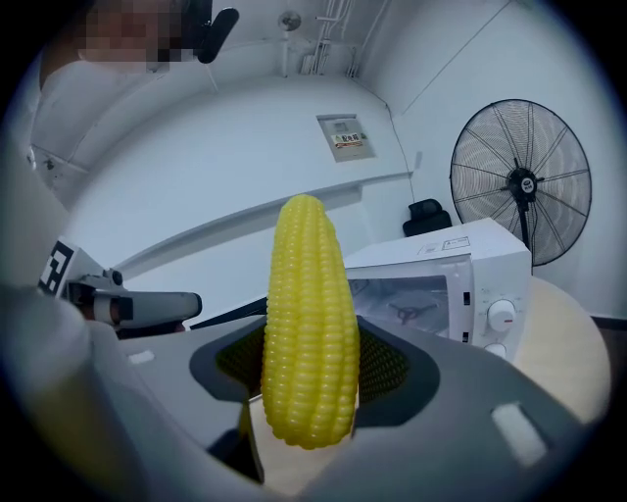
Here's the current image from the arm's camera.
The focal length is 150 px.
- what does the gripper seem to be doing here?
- it seems to be holding a corn cob near an open microwave, probably to put it inside.
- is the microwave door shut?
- no, it looks open
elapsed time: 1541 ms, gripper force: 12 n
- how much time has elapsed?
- the elapsed time is 1541 ms.
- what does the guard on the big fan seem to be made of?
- black metal wire
- What is the direct line distance between the surface at [267, 268] and the corn cob located at [306, 315] in centimetres? Roughly is fine. Format: JSON
- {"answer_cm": 117}
